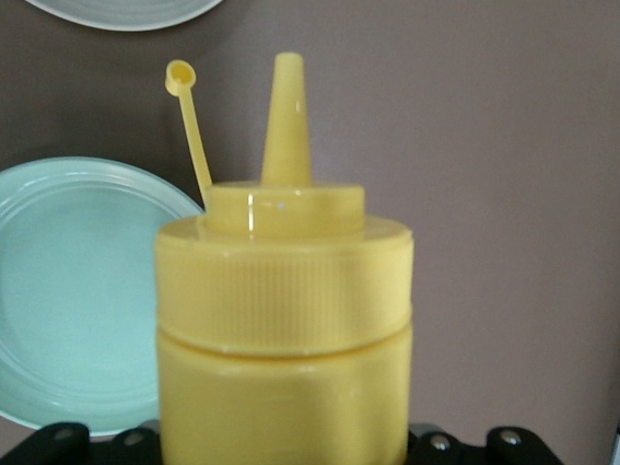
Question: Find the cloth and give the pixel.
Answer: This photo doesn't show any cloth.

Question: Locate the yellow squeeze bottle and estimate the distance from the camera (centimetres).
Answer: (283, 340), 7.8 centimetres

